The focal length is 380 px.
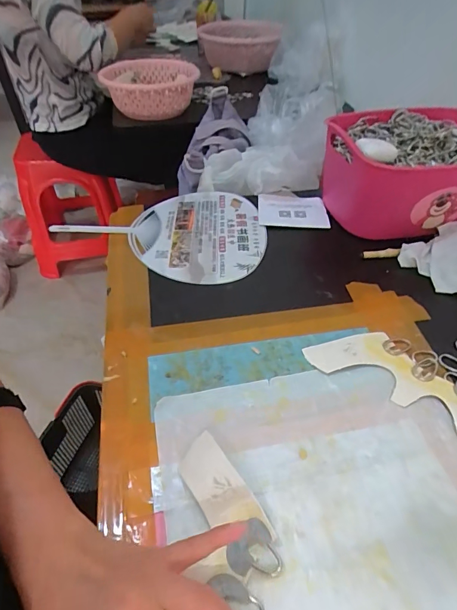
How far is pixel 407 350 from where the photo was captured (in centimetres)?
41.7

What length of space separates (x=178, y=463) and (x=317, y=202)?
19.04 inches

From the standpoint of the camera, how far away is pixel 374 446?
1.112ft

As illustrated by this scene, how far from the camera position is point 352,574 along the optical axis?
0.889ft

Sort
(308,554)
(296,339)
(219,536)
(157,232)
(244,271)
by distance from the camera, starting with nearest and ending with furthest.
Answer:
(219,536) < (308,554) < (296,339) < (244,271) < (157,232)

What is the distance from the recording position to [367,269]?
0.522 meters

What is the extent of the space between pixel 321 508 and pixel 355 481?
0.125 ft

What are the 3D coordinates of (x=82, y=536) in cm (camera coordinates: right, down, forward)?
(-10.1, 15.9, 26.3)

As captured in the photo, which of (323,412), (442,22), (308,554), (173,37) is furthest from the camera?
(173,37)

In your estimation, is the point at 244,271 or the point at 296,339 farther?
the point at 244,271

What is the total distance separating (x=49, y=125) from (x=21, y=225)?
62.5cm

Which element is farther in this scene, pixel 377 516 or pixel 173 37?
pixel 173 37

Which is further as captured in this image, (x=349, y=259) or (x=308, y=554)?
(x=349, y=259)

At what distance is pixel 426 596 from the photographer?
26.2 cm

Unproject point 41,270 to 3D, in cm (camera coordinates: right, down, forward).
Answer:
(-77.9, -14.5, 159.4)

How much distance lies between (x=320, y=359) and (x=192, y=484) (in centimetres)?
18.3

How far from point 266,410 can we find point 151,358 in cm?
13.4

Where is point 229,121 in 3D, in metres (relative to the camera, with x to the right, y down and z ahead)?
(0.002, -0.393, 0.820)

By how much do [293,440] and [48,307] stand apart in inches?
56.22

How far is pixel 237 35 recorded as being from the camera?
1060 millimetres

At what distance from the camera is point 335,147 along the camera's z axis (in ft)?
1.827

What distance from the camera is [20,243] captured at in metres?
1.667

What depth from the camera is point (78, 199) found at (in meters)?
1.791
